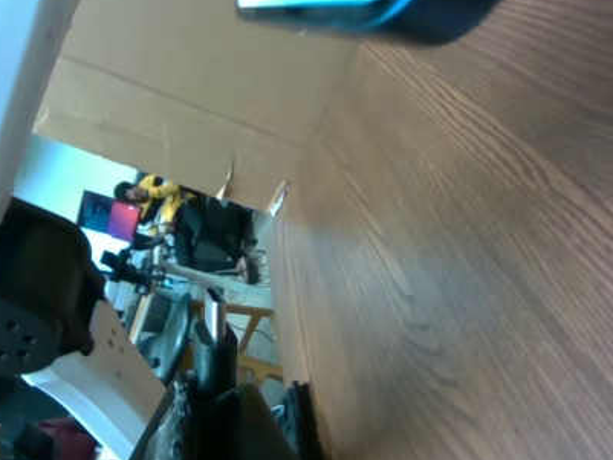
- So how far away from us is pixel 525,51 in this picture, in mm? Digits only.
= 441
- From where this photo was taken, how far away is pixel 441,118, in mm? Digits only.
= 527
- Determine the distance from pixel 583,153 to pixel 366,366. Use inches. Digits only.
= 10.6
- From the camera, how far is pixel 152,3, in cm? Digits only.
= 73.8
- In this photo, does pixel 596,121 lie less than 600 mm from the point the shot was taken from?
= Yes.
